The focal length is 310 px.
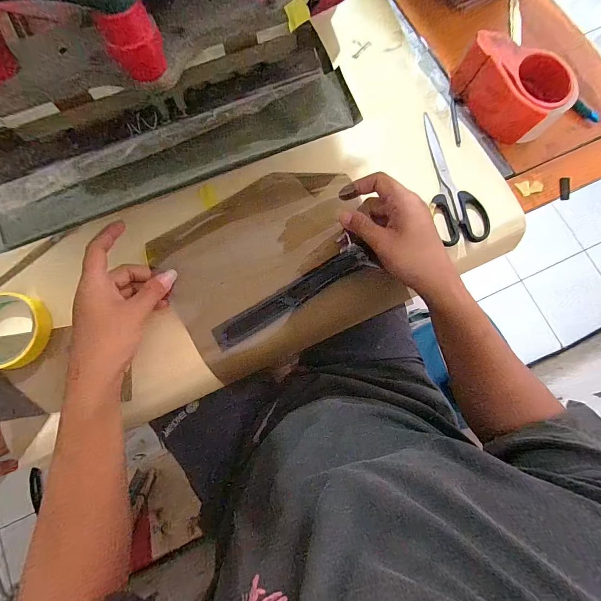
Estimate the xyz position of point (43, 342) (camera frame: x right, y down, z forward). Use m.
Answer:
(-0.308, 0.050, 0.368)

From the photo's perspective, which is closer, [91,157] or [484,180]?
[91,157]

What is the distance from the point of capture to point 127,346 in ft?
1.016

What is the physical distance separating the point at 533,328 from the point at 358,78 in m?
1.319

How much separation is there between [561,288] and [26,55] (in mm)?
1547

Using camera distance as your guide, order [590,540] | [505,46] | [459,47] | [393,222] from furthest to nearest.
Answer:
1. [459,47]
2. [505,46]
3. [393,222]
4. [590,540]

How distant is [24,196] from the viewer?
301 millimetres

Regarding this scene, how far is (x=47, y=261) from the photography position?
0.393 m

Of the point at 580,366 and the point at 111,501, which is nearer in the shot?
the point at 111,501

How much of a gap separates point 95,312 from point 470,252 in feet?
1.424

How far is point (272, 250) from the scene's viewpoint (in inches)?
15.88

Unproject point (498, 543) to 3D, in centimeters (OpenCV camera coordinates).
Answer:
(11.9, 14.7, 18.5)

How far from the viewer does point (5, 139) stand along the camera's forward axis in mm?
289

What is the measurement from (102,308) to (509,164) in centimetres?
52.2

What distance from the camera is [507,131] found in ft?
1.314

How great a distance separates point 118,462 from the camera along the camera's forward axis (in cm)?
32.5

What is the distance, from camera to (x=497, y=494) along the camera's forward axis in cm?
22.5

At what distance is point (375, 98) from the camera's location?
1.438 feet

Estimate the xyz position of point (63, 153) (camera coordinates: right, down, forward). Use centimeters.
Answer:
(-23.7, -14.7, 30.7)

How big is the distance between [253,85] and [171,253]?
208 millimetres

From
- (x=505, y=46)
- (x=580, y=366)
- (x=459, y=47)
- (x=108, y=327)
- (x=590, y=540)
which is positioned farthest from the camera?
(x=580, y=366)

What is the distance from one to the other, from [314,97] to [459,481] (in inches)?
14.86

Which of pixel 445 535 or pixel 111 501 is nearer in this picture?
pixel 445 535
